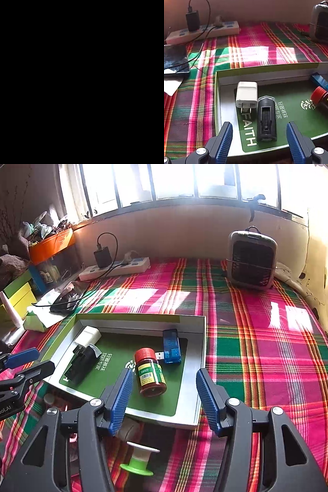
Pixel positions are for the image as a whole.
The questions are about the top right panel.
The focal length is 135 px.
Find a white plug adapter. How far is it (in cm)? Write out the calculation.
Position in the image: (247, 92)
Edges: (235, 96), (257, 96)
Span in pixels = 257 - 235 = 22 px
Actual span ≈ 3.3 cm
Distance from the camera = focal length * actual span / span in pixels = 135 * 3.3 / 22 = 20.2 cm
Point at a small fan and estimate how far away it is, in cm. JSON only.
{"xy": [325, 22], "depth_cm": 36.0}
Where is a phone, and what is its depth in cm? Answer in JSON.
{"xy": [174, 61], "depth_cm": 26.4}
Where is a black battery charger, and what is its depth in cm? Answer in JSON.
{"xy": [267, 116], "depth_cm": 17.9}
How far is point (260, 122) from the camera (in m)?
0.174
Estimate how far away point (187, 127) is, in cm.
18.2
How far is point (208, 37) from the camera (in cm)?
39.5
